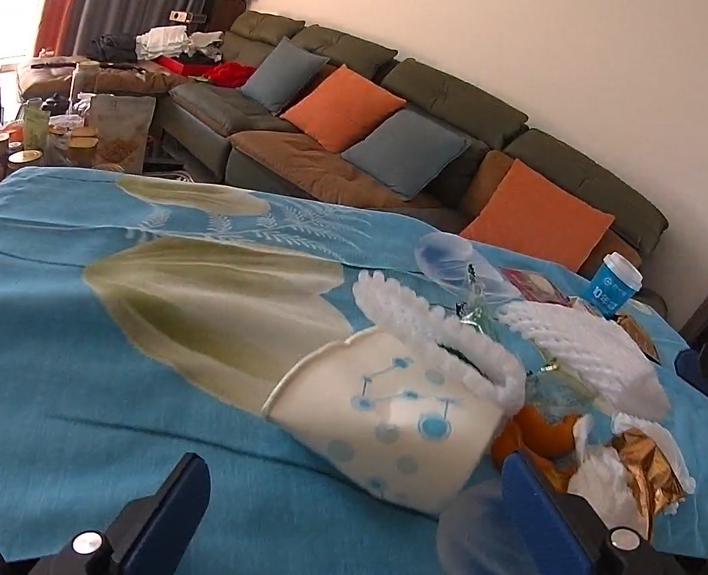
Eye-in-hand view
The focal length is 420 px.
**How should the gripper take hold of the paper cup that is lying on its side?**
It should grasp the cup gently by its sides, as paper walls can be crushed easily.

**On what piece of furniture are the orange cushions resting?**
The orange cushions are resting on the sofa.

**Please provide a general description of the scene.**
A surface covered with a blue cloth bearing a large leaf-like pattern holds a paper cup on its side, white foam netting, orange peel, crumpled wrappers and other litter. Behind it, a long dark green and brown sofa with orange and grey-blue cushions stands against a pale wall. Various jars, bags and folded items are gathered on the left side of the room.

**Please estimate how far the surface at (122,48) lies from the tipped white paper cup at pixel (392,421). Answer in a sentence.**
The straight-line distance between the surface at (122,48) and the tipped white paper cup at pixel (392,421) is 2727 mm.

**What's the spatial distance between the gold wrapper at pixel (647,474) and the surface at (660,87)? Answer in a sentence.**
The distance separating the gold wrapper at pixel (647,474) and the surface at (660,87) is roughly 1708 mm.

**Give me the range from the camera to the tipped white paper cup at pixel (392,421). Answer in a sentence.**
The z-distance from the camera to the tipped white paper cup at pixel (392,421) is 140 mm.

